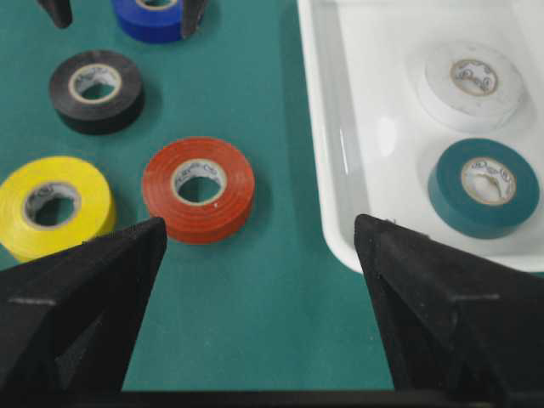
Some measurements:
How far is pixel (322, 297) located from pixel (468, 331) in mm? 262 millimetres.
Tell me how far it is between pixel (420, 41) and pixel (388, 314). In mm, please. 376 millimetres.
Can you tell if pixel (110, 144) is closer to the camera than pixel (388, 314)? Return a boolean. False
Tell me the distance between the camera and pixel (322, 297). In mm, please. 343 millimetres.
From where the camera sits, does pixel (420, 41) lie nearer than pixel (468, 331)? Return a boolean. False
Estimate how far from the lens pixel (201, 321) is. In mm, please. 331 millimetres.
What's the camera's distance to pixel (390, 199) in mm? 379 millimetres.
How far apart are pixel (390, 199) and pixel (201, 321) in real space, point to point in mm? 153 millimetres.
